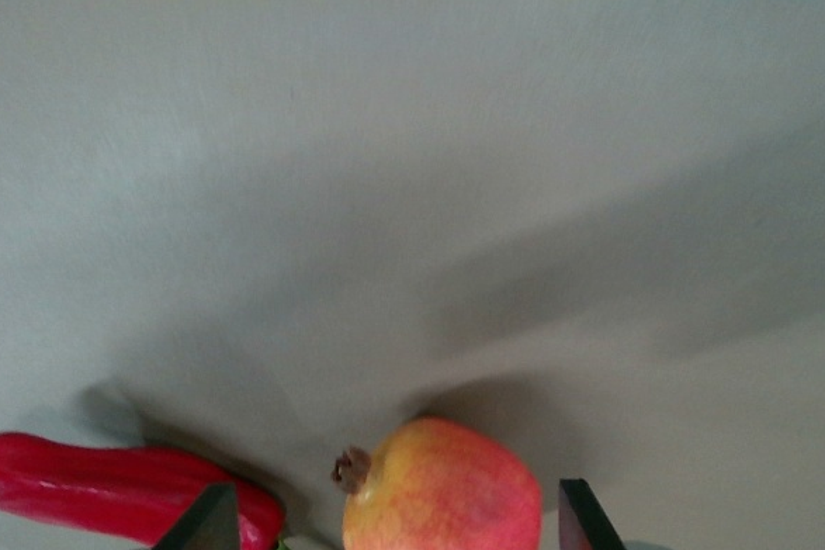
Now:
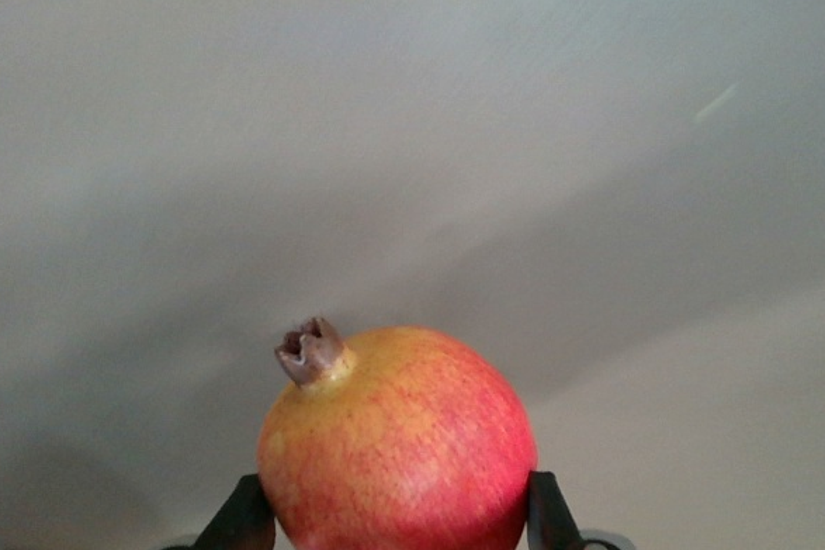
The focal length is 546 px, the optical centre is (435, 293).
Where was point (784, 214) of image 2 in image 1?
out of view
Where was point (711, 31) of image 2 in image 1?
out of view
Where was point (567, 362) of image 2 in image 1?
[732, 246]
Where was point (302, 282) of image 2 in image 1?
[444, 140]
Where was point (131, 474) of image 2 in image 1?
[256, 347]
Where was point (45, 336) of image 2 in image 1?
[182, 195]
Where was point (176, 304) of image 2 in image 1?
[311, 163]
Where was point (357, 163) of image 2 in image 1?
[515, 0]
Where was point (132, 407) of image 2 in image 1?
[261, 275]
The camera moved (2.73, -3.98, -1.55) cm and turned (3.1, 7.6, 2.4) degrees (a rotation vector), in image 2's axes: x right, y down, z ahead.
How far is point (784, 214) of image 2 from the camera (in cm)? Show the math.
In image 1: out of view, so can't triangulate
Depth by eye ≈ 21.8 cm
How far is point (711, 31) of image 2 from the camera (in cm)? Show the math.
In image 1: out of view, so can't triangulate
Depth by eye ≈ 19.4 cm
